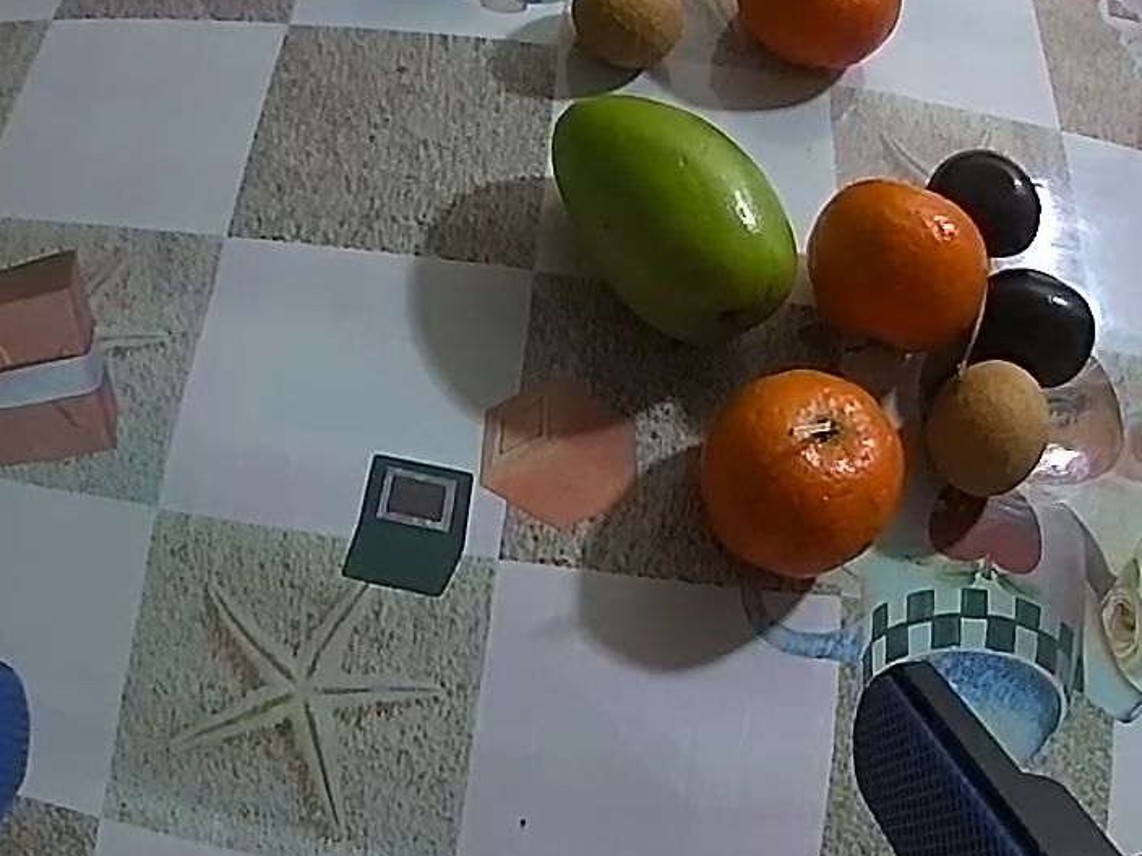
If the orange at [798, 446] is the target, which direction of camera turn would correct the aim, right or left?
right
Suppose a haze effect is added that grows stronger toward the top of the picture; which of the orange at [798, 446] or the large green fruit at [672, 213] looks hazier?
the large green fruit
